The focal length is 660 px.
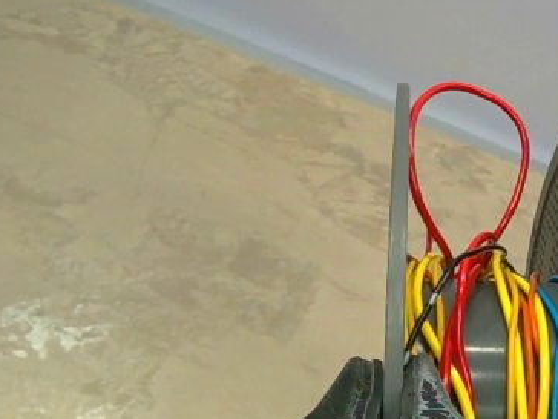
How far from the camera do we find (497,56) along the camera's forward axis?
2.150 feet

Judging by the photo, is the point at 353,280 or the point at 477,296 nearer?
the point at 477,296

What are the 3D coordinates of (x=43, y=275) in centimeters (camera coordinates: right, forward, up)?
(-16.1, 51.1, -4.8)

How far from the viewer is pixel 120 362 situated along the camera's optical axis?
18.92 inches

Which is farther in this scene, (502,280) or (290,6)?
(290,6)

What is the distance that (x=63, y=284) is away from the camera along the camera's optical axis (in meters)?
0.510

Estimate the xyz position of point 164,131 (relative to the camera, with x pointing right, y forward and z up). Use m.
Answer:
(-0.094, 0.616, 0.067)

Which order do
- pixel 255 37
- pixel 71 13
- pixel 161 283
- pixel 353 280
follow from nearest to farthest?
1. pixel 161 283
2. pixel 353 280
3. pixel 71 13
4. pixel 255 37

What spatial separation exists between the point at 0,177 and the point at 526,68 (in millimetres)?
483

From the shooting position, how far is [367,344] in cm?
52.5

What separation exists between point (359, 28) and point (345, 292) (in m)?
0.289

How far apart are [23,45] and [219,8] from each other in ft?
0.617

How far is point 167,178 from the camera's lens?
585mm

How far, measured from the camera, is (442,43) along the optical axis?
667 millimetres

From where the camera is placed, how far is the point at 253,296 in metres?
0.531

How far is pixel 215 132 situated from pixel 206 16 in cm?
16.2

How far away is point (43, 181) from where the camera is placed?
56.0 cm

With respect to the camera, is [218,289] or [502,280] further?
[218,289]

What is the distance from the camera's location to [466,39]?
65.4 cm

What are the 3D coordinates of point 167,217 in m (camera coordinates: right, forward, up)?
(-0.085, 0.562, -0.007)

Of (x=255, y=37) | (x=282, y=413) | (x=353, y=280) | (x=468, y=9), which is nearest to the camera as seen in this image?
(x=282, y=413)

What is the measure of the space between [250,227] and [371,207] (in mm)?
117

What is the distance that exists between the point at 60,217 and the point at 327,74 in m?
0.314
